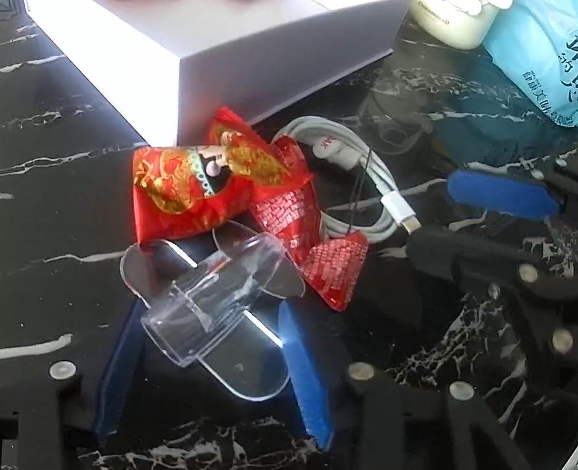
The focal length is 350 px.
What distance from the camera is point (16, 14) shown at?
185 mm

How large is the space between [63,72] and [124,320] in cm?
17.0

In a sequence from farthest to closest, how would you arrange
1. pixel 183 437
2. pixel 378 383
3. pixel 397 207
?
pixel 397 207
pixel 183 437
pixel 378 383

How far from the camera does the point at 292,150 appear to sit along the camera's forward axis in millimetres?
138

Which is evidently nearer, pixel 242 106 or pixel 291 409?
pixel 291 409

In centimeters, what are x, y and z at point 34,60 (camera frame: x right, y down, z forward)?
(-16.2, -11.5, 16.5)

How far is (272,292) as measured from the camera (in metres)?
0.136

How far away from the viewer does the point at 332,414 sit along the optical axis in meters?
0.074

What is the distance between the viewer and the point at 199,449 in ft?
0.345

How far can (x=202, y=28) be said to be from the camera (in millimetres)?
212

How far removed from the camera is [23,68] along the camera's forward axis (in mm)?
160

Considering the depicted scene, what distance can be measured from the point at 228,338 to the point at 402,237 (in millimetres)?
99

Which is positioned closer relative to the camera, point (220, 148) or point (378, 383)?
point (378, 383)

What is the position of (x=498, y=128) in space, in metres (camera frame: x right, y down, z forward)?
(0.191, -0.086, 0.263)

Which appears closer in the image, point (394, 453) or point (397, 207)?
point (394, 453)

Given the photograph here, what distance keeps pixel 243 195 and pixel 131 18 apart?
0.185m

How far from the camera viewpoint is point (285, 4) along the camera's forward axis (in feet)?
0.846

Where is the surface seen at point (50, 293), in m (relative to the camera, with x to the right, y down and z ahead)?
(-0.091, 0.025, 0.113)

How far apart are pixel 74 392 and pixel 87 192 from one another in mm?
101

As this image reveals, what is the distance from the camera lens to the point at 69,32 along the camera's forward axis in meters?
0.151

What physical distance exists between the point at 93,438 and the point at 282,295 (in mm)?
90

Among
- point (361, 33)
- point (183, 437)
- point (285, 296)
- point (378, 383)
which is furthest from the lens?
point (361, 33)

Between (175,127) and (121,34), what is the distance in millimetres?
48
